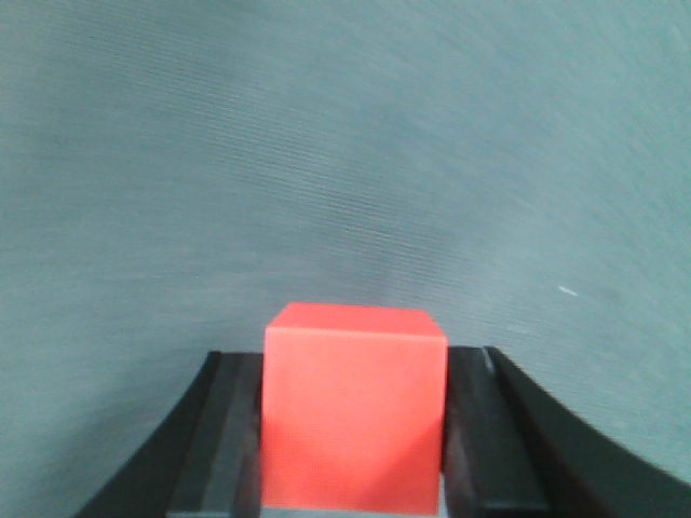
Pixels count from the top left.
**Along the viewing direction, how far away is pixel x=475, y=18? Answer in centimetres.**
around 16.1 centimetres

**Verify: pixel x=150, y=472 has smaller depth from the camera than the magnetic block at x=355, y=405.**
yes

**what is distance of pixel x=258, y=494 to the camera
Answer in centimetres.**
around 9.3 centimetres

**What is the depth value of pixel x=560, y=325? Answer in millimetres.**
around 168 millimetres

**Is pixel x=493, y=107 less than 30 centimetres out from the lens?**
yes

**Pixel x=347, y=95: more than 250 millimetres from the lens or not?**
no

